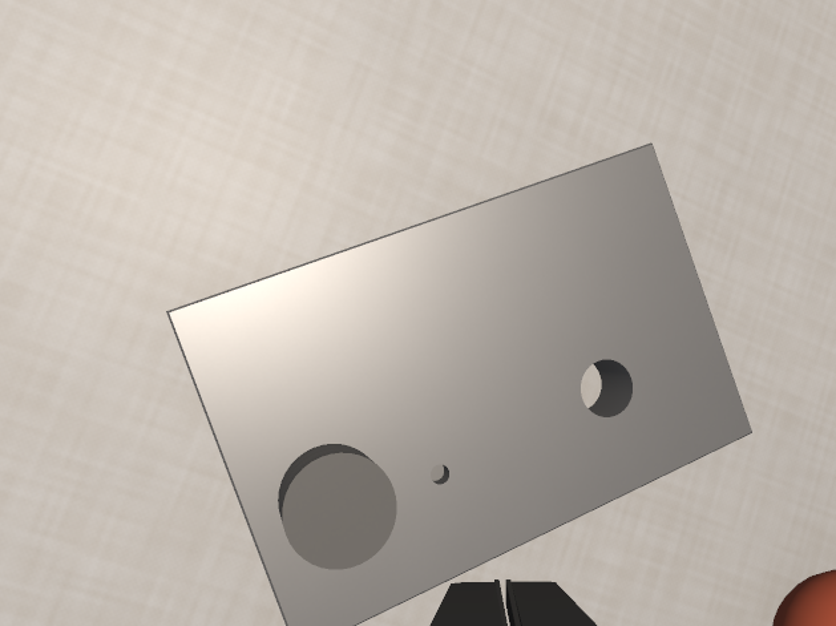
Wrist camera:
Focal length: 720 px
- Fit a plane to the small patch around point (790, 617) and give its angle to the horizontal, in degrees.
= 76
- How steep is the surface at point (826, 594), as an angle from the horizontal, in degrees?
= 89
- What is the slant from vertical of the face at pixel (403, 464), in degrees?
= 90
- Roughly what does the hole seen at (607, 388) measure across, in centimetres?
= 1.4
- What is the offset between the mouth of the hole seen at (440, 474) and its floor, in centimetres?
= 0.4
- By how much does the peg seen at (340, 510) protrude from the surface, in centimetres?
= 1.3
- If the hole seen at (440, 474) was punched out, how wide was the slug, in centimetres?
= 0.5
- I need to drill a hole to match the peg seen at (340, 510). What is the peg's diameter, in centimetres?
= 2.3
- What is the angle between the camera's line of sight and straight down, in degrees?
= 15
